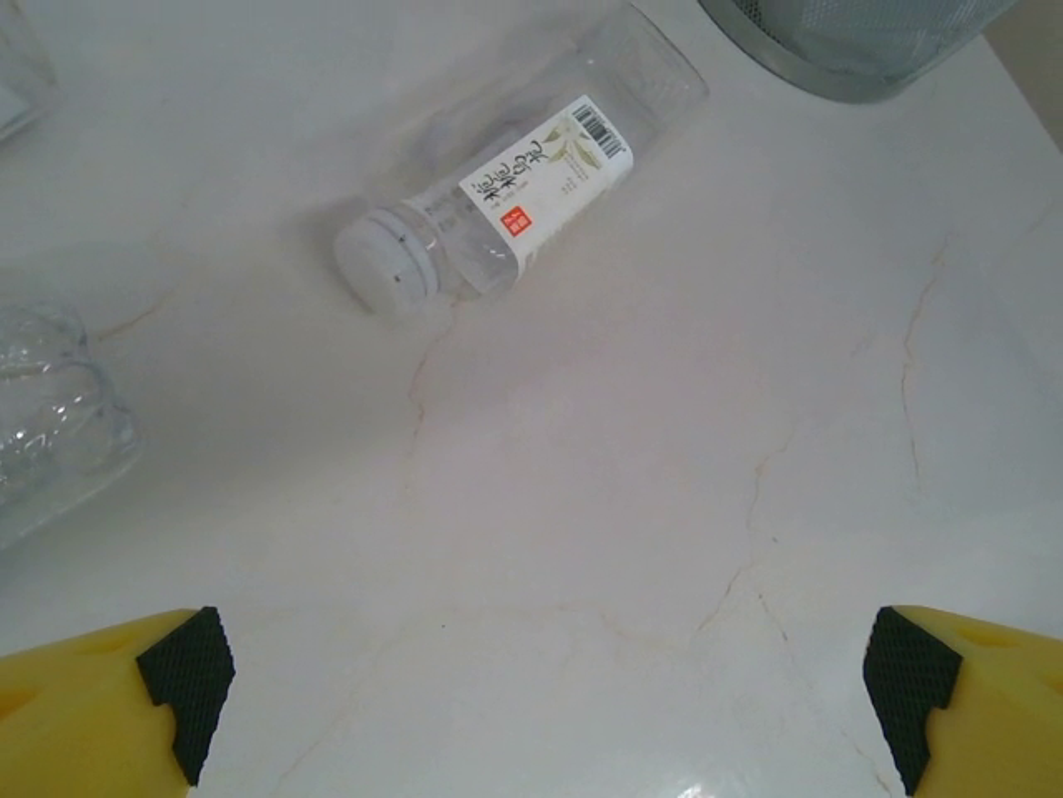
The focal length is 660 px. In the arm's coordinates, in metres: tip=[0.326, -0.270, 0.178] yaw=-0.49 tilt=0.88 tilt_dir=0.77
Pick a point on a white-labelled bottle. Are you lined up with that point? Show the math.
White-labelled bottle: at (615, 92)
Spot straight below the gripper: (388, 650)
Offset right in the picture ≈ 0.101 m
Offset up in the picture ≈ 0.286 m
Picture right, in the arm's axes = (cos(yaw), sin(yaw)) = (cos(-0.49), sin(-0.49)) = (0.882, -0.471)
Picture up, in the arm's axes = (-sin(yaw), cos(yaw)) = (0.471, 0.882)
Move = offset right · picture right + offset up · picture up = 0.101 · (0.882, -0.471) + 0.286 · (0.471, 0.882) = (0.224, 0.205) m
Target = tip + move = (0.326, -0.270) + (0.224, 0.205) = (0.550, -0.065) m
Distance to move = √(0.224² + 0.205²) = 0.304 m
Lined up (within 0.02 m)? 0.304 ≥ 0.02, so no
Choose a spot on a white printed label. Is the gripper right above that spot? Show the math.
White printed label: at (537, 187)
Spot straight below the gripper: (388, 650)
Offset right in the picture ≈ 0.039 m
Offset up in the picture ≈ 0.173 m
Picture right, in the arm's axes = (cos(yaw), sin(yaw)) = (cos(-0.49), sin(-0.49)) = (0.882, -0.471)
Picture up, in the arm's axes = (-sin(yaw), cos(yaw)) = (0.471, 0.882)
Move = offset right · picture right + offset up · picture up = 0.039 · (0.882, -0.471) + 0.173 · (0.471, 0.882) = (0.116, 0.134) m
Target = tip + move = (0.326, -0.270) + (0.116, 0.134) = (0.442, -0.136) m
Distance to move = √(0.116² + 0.134²) = 0.177 m
Lined up (within 0.02 m)? 0.177 ≥ 0.02, so no
